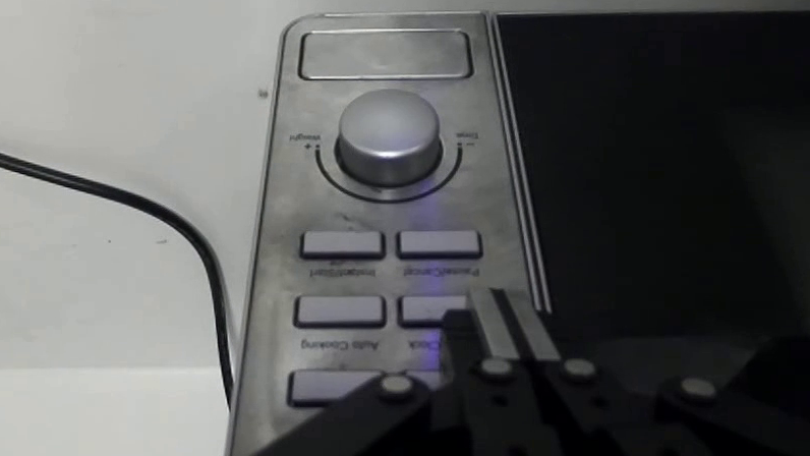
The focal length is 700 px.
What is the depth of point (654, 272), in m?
0.19
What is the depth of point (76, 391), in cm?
50.6
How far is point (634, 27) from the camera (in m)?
0.25
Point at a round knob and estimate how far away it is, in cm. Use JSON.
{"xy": [387, 149], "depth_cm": 20.3}
